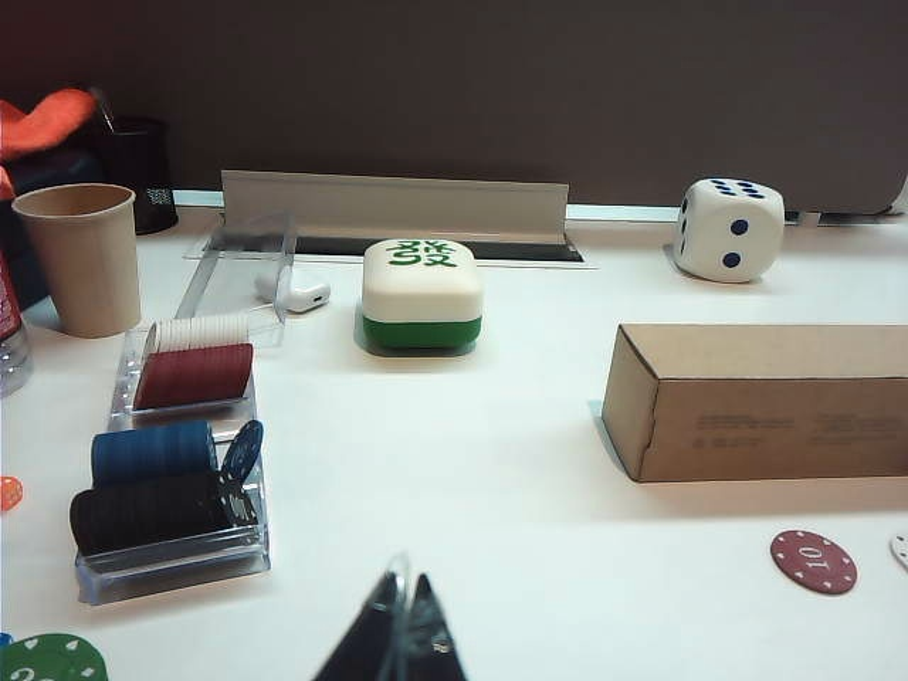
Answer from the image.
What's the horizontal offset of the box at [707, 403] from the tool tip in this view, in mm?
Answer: right 133 mm
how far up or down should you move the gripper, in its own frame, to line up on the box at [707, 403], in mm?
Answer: down 111 mm
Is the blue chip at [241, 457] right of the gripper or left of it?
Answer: left
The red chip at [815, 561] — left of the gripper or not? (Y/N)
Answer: N
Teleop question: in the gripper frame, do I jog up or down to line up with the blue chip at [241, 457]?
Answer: down
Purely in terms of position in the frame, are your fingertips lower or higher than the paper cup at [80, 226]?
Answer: lower
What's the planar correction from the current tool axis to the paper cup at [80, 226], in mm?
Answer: left 242 mm and down 57 mm
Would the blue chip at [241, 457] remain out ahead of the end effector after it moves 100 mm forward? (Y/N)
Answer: Y
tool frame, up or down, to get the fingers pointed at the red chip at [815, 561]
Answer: down
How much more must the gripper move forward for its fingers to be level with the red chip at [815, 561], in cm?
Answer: 15.8 cm
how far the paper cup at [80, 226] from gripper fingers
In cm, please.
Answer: 41.5 cm
